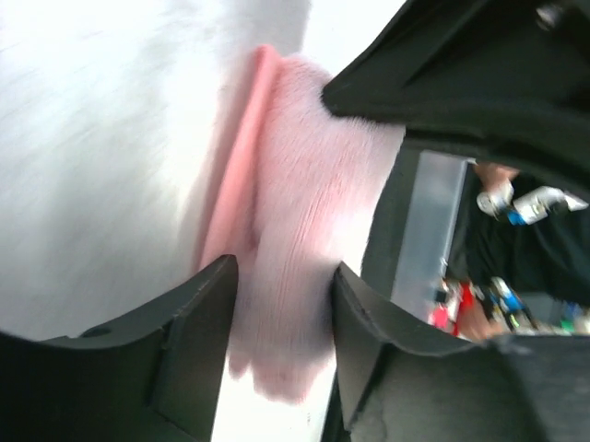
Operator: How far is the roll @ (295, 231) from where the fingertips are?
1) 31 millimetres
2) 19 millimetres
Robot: 2
